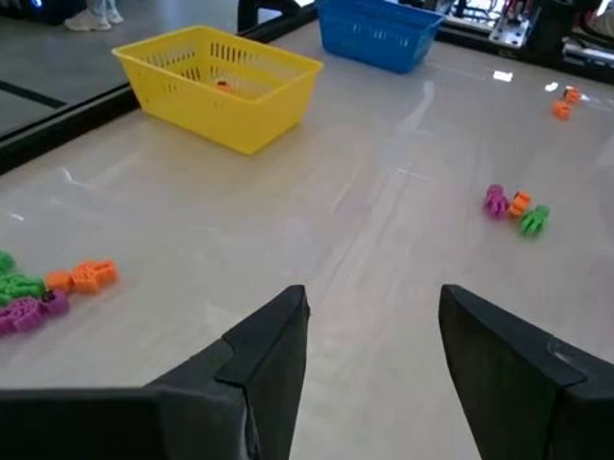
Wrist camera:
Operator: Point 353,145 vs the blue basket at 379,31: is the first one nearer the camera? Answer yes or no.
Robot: Yes.
